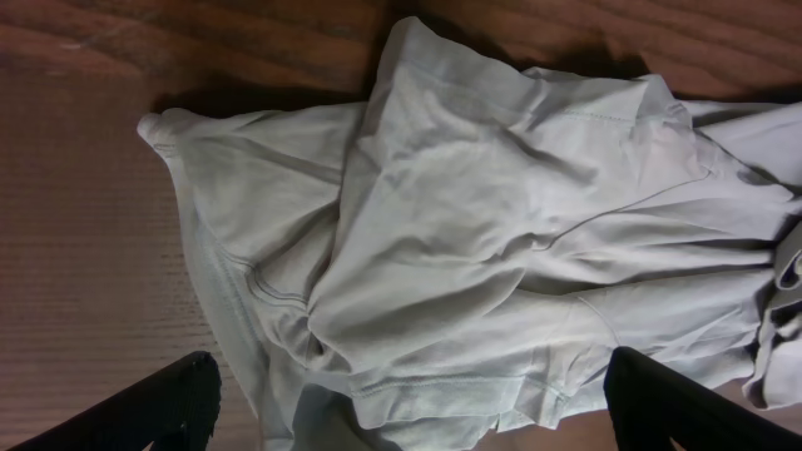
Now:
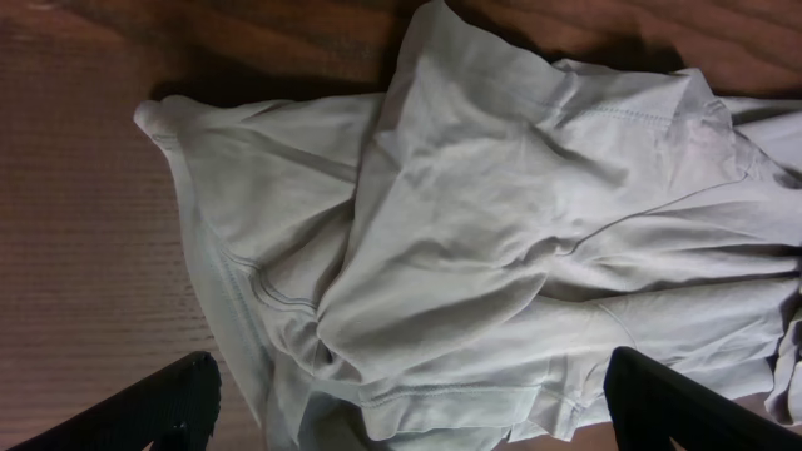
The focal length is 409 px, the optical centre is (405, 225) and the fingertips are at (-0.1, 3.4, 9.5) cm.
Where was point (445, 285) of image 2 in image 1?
[427, 279]
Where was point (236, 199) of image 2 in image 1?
[231, 202]
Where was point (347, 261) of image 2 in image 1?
[334, 257]
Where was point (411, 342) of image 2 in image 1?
[396, 334]
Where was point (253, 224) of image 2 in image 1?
[247, 225]
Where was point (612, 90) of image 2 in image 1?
[577, 95]
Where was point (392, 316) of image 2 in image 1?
[379, 309]
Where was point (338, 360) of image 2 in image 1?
[329, 351]
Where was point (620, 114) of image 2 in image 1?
[586, 117]
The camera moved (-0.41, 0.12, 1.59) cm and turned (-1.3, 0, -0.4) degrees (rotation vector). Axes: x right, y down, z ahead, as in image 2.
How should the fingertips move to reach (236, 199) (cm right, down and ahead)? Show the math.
Same point in image 1: (231, 202)
Lens distortion: small
Without the rotation = (231, 202) rotated by (1.3, 0, 0.4) degrees = (231, 191)
Shift in y = 191 − 199 = -8 px, too small to triangulate
Estimated depth ≈ 16.4 cm
Right of the camera = (x − centre x) × depth / focal length = (236 − 405) × 16.4 / 409 = -6.8 cm
Down from the camera = (y − centre y) × depth / focal length = (199 − 225) × 16.4 / 409 = -1.0 cm
Offset = (right, down, depth) − fingertips = (-6.8, -1.0, 16.4) − (-0.1, 3.4, 9.5) = (-6.7, -4.4, 6.9) cm
Between the fingers? no
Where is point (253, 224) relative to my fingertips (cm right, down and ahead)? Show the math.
Same point in image 1: (247, 225)
Lens distortion: small
Without the rotation = (247, 225) rotated by (1.3, 0, 0.4) degrees = (247, 215)
Shift in y = 215 − 224 = -9 px, too small to triangulate
Estimated depth ≈ 16.8 cm
Right of the camera = (x − centre x) × depth / focal length = (253 − 405) × 16.8 / 409 = -6.2 cm
Down from the camera = (y − centre y) × depth / focal length = (224 − 225) × 16.8 / 409 = 0.0 cm
Offset = (right, down, depth) − fingertips = (-6.2, 0.0, 16.8) − (-0.1, 3.4, 9.5) = (-6.1, -3.4, 7.3) cm
Between the fingers? no
